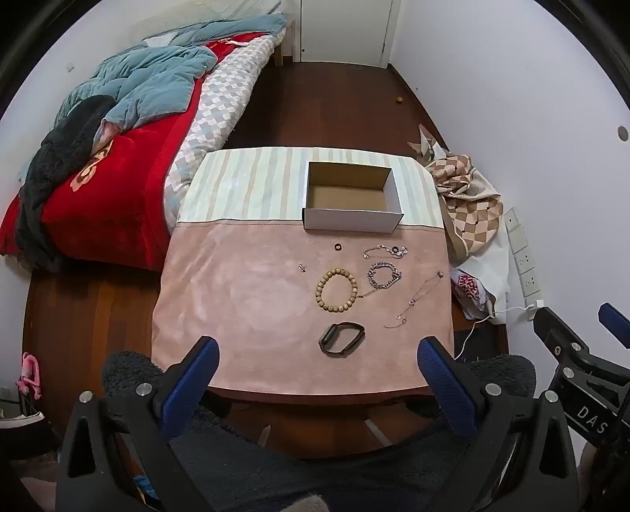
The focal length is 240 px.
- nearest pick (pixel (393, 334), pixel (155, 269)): Pixel (393, 334).
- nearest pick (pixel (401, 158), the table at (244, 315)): The table at (244, 315).
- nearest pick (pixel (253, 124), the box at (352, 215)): The box at (352, 215).
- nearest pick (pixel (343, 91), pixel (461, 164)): Pixel (461, 164).
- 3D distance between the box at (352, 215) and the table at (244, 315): 25.8 cm.
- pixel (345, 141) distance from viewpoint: 121.6 cm.
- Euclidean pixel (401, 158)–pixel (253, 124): 109.4 cm.
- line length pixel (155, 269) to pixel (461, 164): 117.2 cm.
